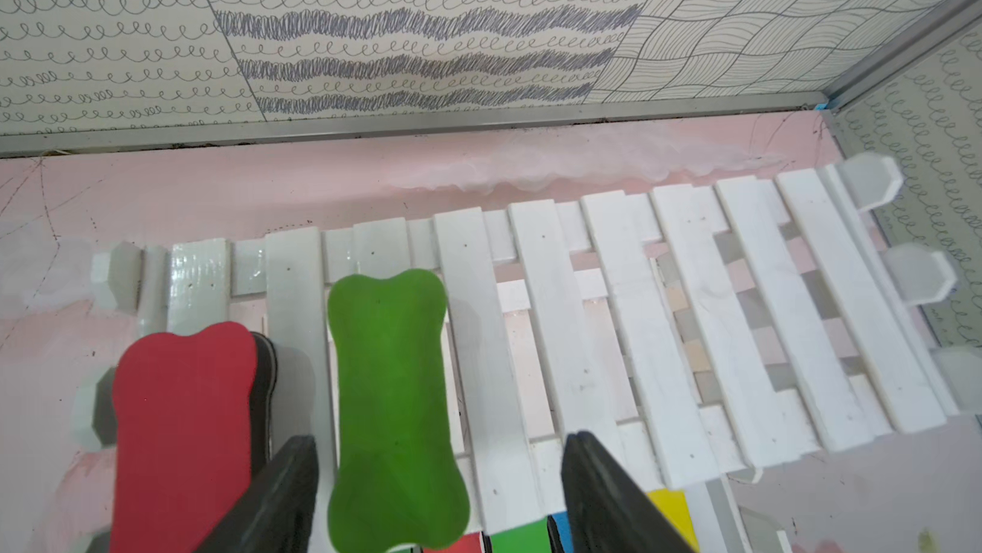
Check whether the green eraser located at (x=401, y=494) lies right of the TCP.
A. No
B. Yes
A
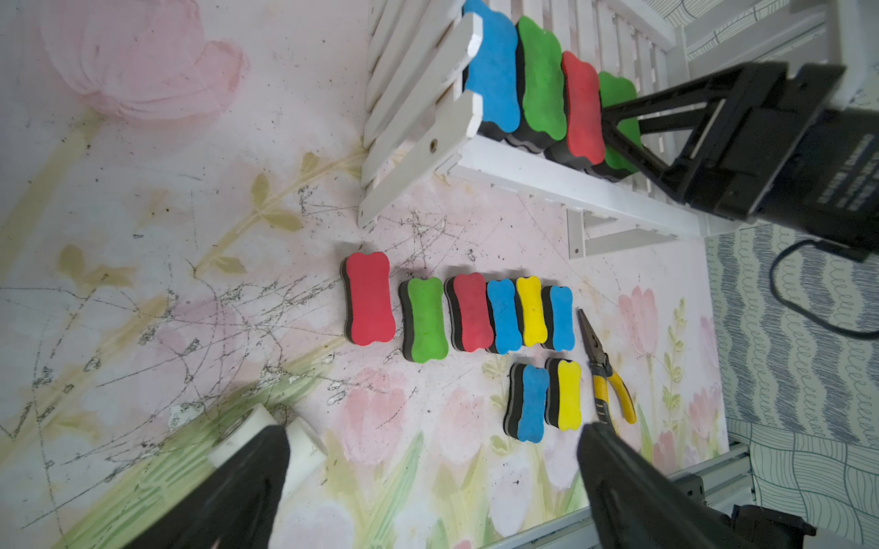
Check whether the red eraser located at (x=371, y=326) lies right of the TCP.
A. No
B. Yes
A
